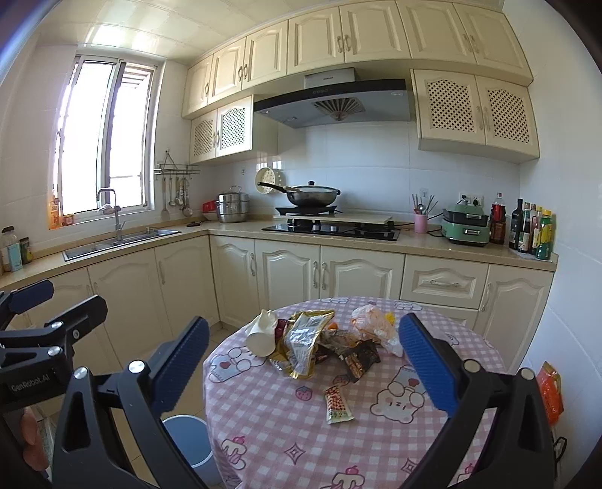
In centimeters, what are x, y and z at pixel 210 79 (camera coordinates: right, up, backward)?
(-75.0, 139.7, -138.4)

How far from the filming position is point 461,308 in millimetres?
853

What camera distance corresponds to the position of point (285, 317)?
1.773ft

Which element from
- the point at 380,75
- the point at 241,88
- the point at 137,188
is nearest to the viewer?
the point at 380,75

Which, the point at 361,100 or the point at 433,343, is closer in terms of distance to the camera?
the point at 433,343

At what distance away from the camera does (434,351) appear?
7.8 cm

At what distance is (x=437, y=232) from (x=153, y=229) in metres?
2.02

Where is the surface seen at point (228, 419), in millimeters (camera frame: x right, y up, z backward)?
(-104, -233, -249)

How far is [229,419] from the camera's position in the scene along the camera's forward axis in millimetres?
249

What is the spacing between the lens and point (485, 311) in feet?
2.60

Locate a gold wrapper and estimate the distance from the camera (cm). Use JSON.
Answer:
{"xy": [304, 338], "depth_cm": 34.2}

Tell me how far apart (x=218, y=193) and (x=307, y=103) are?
1.33 meters

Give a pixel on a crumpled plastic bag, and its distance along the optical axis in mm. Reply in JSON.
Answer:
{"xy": [371, 323], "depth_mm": 391}

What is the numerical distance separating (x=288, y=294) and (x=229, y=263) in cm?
45.5

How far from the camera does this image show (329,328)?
1.459ft

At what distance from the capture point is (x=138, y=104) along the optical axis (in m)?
1.30

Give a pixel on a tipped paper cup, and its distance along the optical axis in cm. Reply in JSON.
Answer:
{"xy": [261, 334], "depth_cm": 38.3}

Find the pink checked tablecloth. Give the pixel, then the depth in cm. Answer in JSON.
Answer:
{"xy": [376, 443], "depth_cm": 20.6}

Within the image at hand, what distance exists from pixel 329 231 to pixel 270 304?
55.5cm

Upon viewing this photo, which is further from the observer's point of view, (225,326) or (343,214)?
(225,326)

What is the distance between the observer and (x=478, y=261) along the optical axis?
2.562ft
